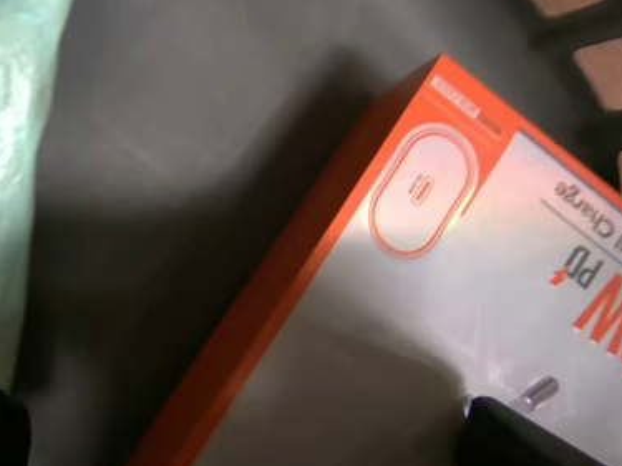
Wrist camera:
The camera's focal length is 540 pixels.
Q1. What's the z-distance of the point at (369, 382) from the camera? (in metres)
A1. Its depth is about 0.093 metres.

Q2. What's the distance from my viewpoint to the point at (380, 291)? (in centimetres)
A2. The camera is 9.2 centimetres from the point at (380, 291).

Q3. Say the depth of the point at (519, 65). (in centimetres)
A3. Roughly 13.8 centimetres.

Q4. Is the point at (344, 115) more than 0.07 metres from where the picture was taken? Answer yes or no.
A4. Yes.

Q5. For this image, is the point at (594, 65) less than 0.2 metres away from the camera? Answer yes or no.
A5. Yes.

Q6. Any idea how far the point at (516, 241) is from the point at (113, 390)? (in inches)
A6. It comes to 3.4 inches.

